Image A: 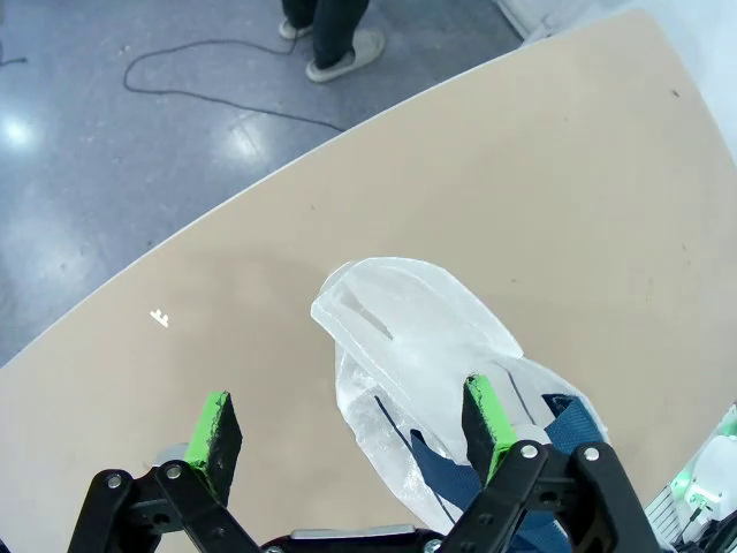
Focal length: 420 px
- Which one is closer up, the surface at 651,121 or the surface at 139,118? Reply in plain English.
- Of the surface at 651,121 and the surface at 139,118, the lower depth value goes to the surface at 651,121.
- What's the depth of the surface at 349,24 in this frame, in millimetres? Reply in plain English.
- The surface at 349,24 appears at a camera distance of 988 millimetres.
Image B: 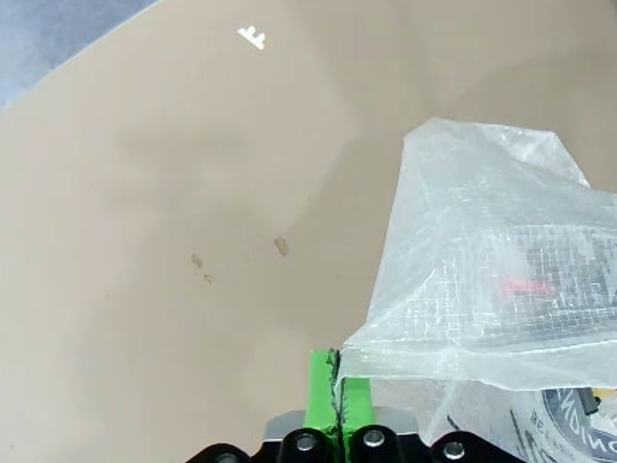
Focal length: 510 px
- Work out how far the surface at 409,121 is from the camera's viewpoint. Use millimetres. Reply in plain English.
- In this image, the depth of the surface at 409,121 is roughly 326 millimetres.
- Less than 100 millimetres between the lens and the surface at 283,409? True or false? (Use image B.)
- False.
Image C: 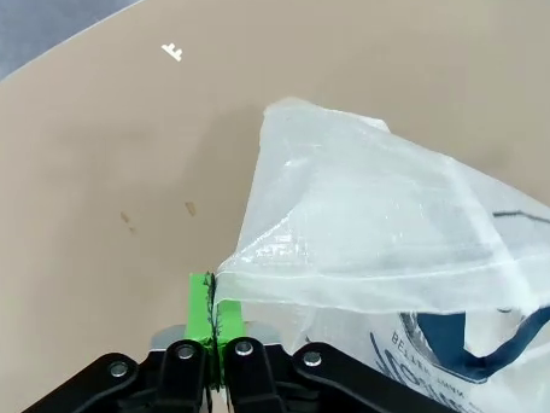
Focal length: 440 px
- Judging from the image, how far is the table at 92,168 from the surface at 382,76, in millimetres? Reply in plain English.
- The surface at 382,76 lies at a distance from the table at 92,168 of about 277 millimetres.
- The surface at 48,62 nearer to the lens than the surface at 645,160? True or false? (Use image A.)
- False.
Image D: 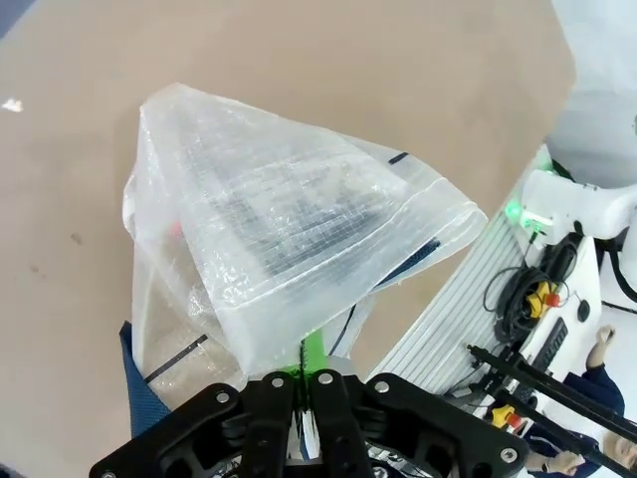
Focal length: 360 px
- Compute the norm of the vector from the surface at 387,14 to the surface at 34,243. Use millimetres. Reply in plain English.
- The 3D distance between the surface at 387,14 and the surface at 34,243 comes to 433 millimetres.
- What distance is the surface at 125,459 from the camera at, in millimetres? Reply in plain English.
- The camera is separated from the surface at 125,459 by 70 millimetres.
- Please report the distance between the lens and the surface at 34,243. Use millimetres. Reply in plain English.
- The surface at 34,243 is at a depth of 261 millimetres.
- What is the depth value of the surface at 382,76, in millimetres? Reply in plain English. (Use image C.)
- The camera is separated from the surface at 382,76 by 384 millimetres.
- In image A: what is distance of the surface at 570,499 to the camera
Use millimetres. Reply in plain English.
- The camera depth at the surface at 570,499 is 88 millimetres.
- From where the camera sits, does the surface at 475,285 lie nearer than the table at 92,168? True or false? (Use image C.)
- True.
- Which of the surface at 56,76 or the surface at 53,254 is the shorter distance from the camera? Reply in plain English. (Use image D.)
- Between the surface at 56,76 and the surface at 53,254, the one closer to the camera is the surface at 56,76.
